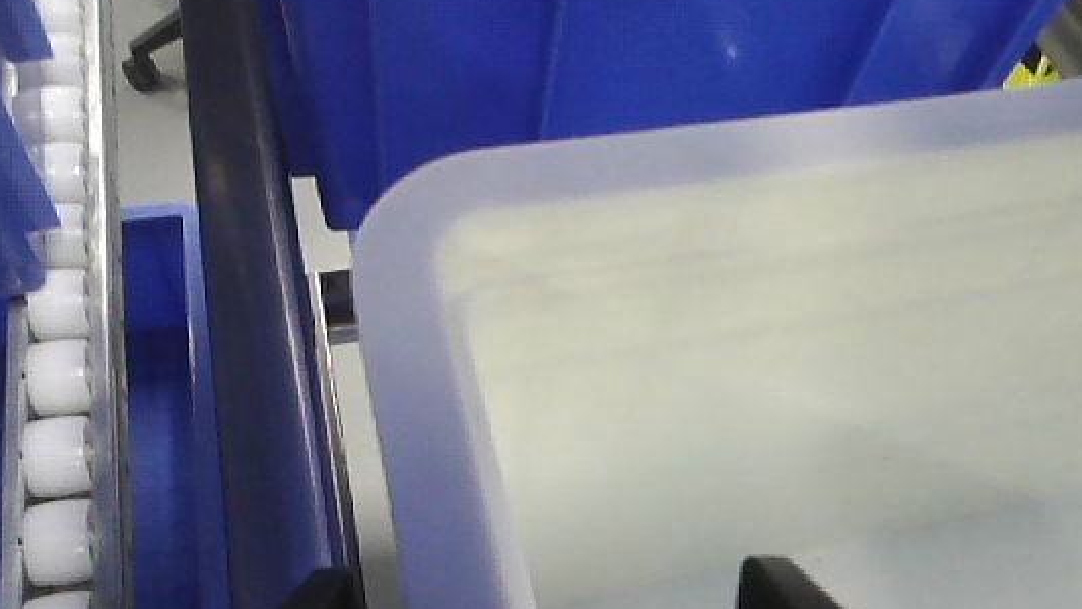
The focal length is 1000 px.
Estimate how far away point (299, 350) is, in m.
0.346
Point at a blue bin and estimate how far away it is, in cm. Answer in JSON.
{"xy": [415, 49], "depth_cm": 36.3}
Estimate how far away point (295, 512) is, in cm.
31.1
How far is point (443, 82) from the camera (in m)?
0.379
